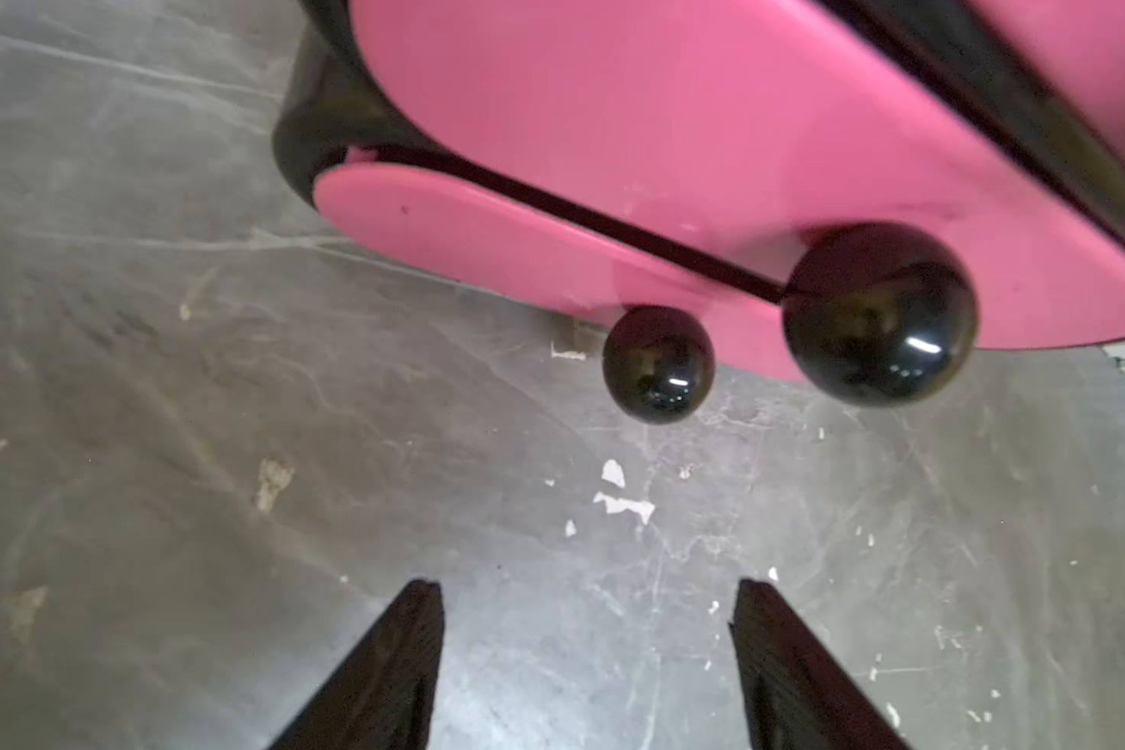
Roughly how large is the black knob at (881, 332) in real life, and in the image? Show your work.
Physical span ≈ 2.7 cm
Opposite edges: (872, 224), (887, 405)
Span in the image = √((887 − 872)² + (405 − 224)²) = 182 px
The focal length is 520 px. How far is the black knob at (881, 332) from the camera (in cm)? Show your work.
Depth = focal length × physical span / span in the image = 520 × 2.7 / 182 = 7.7 cm
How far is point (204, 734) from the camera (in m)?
0.108
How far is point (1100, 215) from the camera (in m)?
0.075
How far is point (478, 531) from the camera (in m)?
0.143
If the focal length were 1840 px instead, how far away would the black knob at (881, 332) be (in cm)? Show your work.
Depth = focal length × physical span / span in the image = 1840 × 2.7 / 182 = 27.3 cm
